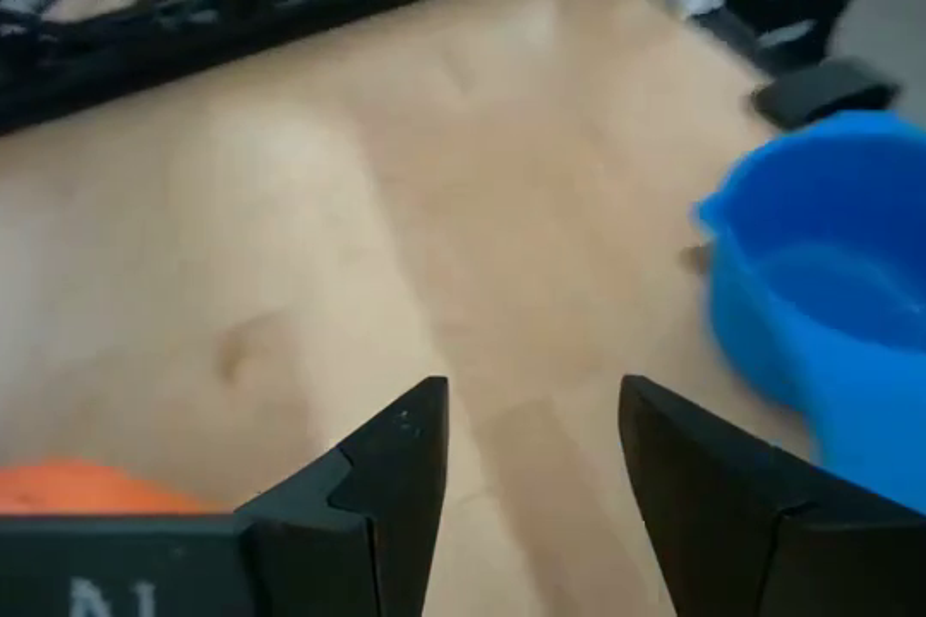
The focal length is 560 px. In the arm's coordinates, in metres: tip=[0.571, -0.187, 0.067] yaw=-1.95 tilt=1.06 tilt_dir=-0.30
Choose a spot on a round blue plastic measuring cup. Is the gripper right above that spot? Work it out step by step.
Round blue plastic measuring cup: pixel (892, 371)
Going straight down, the gripper lands at: (551, 519)
Gap right in the picture ≈ 0.076 m
Gap up in the picture ≈ 0.011 m
Picture right, in the arm's axes = (cos(yaw), sin(yaw)) = (cos(-1.95), sin(-1.95)) = (-0.370, -0.929)
Picture up, in the arm's axes = (-sin(yaw), cos(yaw)) = (0.929, -0.370)
Move = gap right × picture right + gap up × picture up = 0.076 × (-0.370, -0.929) + 0.011 × (0.929, -0.370) = (-0.018, -0.075) m
Goal = tip + move = (0.571, -0.187) + (-0.018, -0.075) = (0.553, -0.262) m
Length of the move = √((-0.018)² + (-0.075)²) = 0.077 m
Lined up (within 0.02 m)? 0.077 ≥ 0.02, so no
